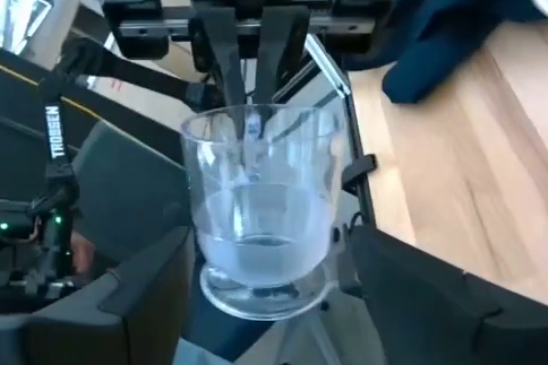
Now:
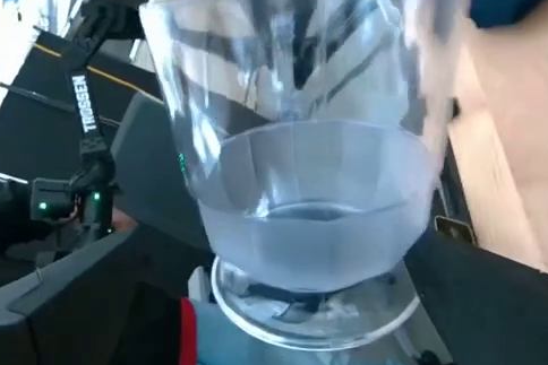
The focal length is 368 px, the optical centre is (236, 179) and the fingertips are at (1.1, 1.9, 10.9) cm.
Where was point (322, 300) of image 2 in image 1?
[270, 291]
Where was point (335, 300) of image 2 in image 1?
[278, 290]
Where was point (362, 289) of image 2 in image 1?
[293, 285]
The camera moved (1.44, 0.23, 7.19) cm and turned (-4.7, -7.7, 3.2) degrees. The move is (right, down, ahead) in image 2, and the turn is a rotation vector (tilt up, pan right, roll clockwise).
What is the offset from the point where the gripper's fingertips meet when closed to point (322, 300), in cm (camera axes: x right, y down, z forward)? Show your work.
In image 1: (270, 291)
Lens distortion: small
With the camera's turn undone = (270, 291) rotated by (4.7, 7.7, -3.2) degrees = (325, 257)
Shift in y = 257 − 300 = -43 px
Pixels from centre = 257 − 179 = 78 px
Depth = (focal length × move down − pixels from centre × move ahead) / shift = (368 × 0.23 − 78 × 7.19) / (-43) = (84.64 − 560.82) / (-43) = -476.18 / (-43) = 11.1 cm
Right of the camera = (x − centre x) × depth / focal length = (322 − 236) × 11.1 / 368 = 2.6 cm
Down from the camera = (y − centre y) × depth / focal length = (300 − 179) × 11.1 / 368 = 3.6 cm
From the fingertips = (right, down, depth) − fingertips = (2.6, 3.6, 11.1) − (1.1, 1.9, 10.9) = (1.5, 1.7, 0.2) cm
Would the fingertips close on that exact spot? maybe
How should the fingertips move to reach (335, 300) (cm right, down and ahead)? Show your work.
In image 1: (278, 290)
Lens distortion: small
With the camera's turn undone = (278, 290) rotated by (4.7, 7.7, -3.2) degrees = (333, 256)
Shift in y = 256 − 300 = -44 px
Pixels from centre = 256 − 179 = 77 px
Depth = (focal length × move down − pixels from centre × move ahead) / shift = (368 × 0.23 − 77 × 7.19) / (-44) = (84.64 − 553.63) / (-44) = -468.99 / (-44) = 10.7 cm
Right of the camera = (x − centre x) × depth / focal length = (335 − 236) × 10.7 / 368 = 2.9 cm
Down from the camera = (y − centre y) × depth / focal length = (300 − 179) × 10.7 / 368 = 3.5 cm
From the fingertips = (right, down, depth) − fingertips = (2.9, 3.5, 10.7) − (1.1, 1.9, 10.9) = (1.8, 1.6, -0.2) cm
Would the fingertips close on that exact spot? maybe
